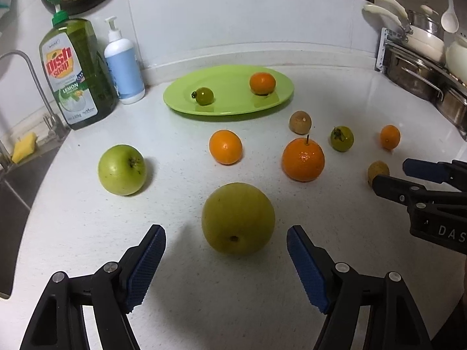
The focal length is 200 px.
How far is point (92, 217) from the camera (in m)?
0.172
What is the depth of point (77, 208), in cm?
18.2
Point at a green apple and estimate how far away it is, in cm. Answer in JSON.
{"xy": [122, 172], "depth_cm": 16.2}
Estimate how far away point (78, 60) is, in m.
0.230
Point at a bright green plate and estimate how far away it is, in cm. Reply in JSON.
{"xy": [228, 81], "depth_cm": 35.5}
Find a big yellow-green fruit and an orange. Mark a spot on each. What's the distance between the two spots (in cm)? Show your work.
Big yellow-green fruit: at (238, 219), depth ≈ 11.4 cm
Orange: at (225, 146), depth ≈ 18.9 cm
Offset across the image ≈ 5.4 cm
Depth offset = 18.9 − 11.4 = 7.5 cm
Distance = √(offset across the image² + depth offset²) = √(5.4² + 7.5²) = 9.2 cm
